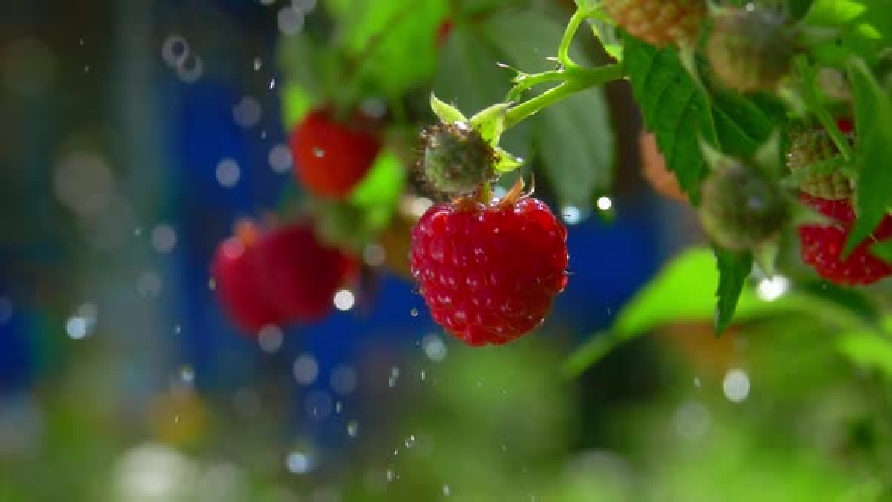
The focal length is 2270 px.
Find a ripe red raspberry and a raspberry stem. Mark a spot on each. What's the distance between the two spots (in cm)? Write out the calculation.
Ripe red raspberry: pixel (490, 266), depth ≈ 31.7 cm
Raspberry stem: pixel (563, 88), depth ≈ 29.1 cm
Gap across the image ≈ 2.5 cm
Depth gap = 31.7 − 29.1 = 2.6 cm
Distance = √(gap across the image² + depth gap²) = √(2.5² + 2.6²) = 3.6 cm
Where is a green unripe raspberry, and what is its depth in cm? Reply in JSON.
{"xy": [741, 207], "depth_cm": 24.6}
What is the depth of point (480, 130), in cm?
29.2
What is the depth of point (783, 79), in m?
0.252
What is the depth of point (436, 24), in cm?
43.7
